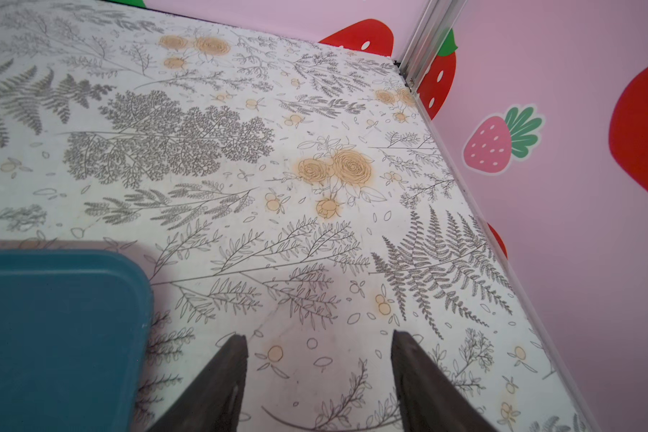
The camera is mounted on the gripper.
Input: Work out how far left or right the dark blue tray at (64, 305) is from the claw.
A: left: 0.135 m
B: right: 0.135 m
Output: A
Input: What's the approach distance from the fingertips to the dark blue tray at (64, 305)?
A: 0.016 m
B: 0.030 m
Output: B
